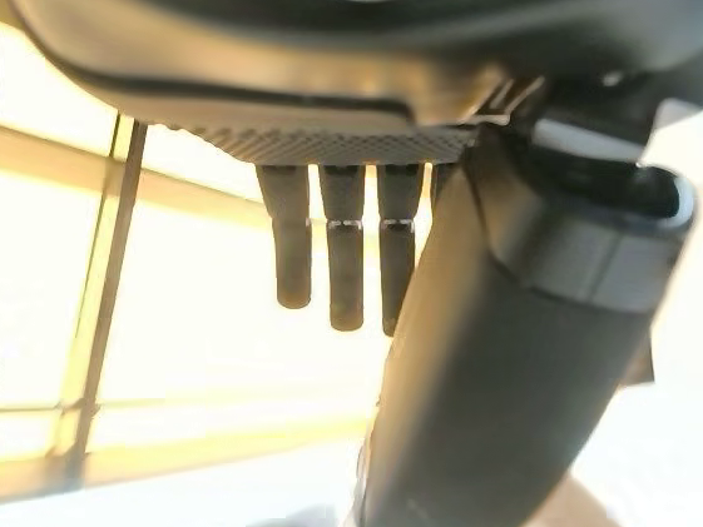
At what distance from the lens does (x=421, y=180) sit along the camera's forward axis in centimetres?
12.7

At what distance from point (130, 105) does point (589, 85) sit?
0.07m

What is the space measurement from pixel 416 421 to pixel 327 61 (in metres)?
0.06

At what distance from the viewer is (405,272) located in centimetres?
14.8

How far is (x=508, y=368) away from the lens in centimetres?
5.9

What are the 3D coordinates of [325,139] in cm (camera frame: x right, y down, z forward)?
(-0.5, -2.4, 7.5)

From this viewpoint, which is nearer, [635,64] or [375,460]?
[635,64]

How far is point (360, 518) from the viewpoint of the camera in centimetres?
9.3

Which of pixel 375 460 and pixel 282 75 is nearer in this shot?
pixel 282 75

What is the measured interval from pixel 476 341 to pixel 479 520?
0.147 feet

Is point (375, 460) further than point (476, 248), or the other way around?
point (375, 460)

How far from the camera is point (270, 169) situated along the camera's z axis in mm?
122

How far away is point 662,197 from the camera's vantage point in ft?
0.18

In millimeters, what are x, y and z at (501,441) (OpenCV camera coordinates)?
(27, 32, 65)

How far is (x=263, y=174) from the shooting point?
4.94 inches

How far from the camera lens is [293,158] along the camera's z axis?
0.294 feet

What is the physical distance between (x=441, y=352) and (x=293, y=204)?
85 mm

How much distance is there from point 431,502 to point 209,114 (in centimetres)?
8.4

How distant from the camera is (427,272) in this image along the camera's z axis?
66 mm

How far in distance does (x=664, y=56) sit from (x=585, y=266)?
0.03 m

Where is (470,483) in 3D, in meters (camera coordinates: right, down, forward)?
(0.023, 0.043, 0.071)
